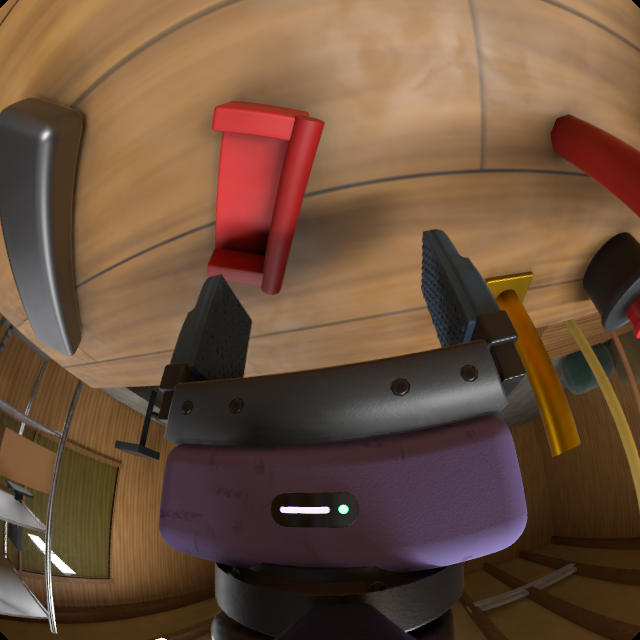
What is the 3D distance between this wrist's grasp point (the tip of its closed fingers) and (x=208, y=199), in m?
0.098

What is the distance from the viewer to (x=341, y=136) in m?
0.126

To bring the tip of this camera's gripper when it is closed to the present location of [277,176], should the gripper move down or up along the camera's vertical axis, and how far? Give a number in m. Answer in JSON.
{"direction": "up", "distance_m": 0.061}

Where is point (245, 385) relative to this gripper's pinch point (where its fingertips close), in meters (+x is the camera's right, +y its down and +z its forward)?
(-0.024, 0.038, -0.058)

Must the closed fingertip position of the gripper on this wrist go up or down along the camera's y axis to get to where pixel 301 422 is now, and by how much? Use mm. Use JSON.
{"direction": "down", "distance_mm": 44}

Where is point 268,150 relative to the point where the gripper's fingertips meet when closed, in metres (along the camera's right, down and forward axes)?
(-0.030, -0.071, -0.007)

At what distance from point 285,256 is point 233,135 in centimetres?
7.6

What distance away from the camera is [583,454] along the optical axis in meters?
2.570

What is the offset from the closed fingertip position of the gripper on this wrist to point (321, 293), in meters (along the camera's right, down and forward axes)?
(-0.002, -0.003, 0.094)

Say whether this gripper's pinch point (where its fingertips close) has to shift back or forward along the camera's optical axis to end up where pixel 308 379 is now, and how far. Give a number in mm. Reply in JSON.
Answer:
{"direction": "back", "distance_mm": 61}

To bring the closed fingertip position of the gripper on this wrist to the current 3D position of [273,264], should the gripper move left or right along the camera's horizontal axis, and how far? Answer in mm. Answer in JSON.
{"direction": "left", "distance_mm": 30}

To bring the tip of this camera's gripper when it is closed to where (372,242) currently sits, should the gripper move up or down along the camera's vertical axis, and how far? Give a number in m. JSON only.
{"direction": "up", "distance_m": 0.036}

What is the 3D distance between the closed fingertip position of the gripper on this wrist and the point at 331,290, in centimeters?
9.2

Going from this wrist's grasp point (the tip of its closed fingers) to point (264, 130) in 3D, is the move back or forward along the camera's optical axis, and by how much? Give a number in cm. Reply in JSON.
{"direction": "back", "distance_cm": 3.2}

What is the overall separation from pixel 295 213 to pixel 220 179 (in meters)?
0.052

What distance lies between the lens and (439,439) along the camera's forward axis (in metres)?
0.051

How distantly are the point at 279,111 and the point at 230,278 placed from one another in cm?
10.6

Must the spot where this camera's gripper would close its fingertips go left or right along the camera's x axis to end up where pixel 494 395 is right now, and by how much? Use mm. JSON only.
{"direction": "right", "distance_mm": 38}

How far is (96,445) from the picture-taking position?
2119 millimetres

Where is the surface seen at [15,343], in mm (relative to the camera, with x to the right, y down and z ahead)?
(-2938, 227, 1377)
